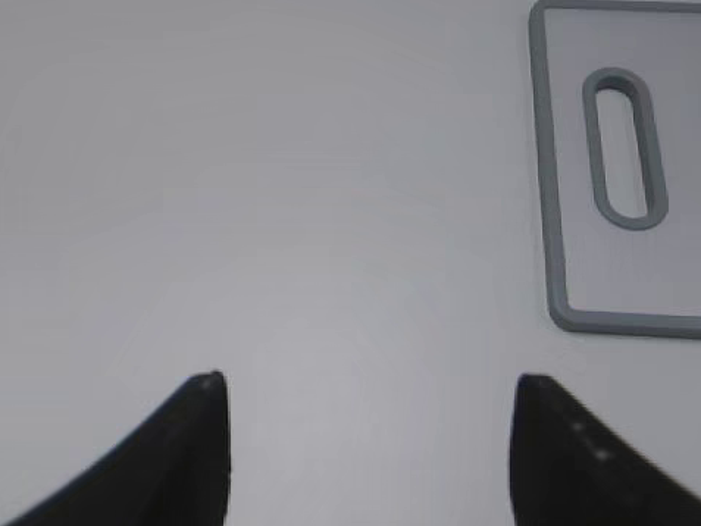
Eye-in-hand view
Measured in 3D, the distance from the surface at column 197, row 187 to the surface at column 231, row 118 is 5 cm.
Of the surface at column 501, row 102 and the surface at column 525, row 325, the more remote from the camera is the surface at column 501, row 102.
The surface at column 687, row 247 lies at roughly 39 cm from the camera.
In the real scene, the surface at column 90, row 172 and the surface at column 525, row 325 are separated by 26 cm, point to point.
